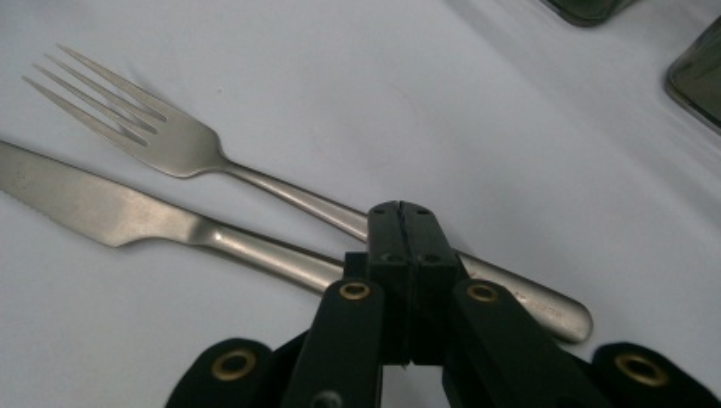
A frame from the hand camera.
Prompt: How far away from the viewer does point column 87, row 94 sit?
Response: 152 mm

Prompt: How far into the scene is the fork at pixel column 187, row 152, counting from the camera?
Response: 134 mm

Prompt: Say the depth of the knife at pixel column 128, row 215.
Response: 128 mm

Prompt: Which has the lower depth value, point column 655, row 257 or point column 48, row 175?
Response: point column 655, row 257

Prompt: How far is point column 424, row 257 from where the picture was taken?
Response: 75 mm

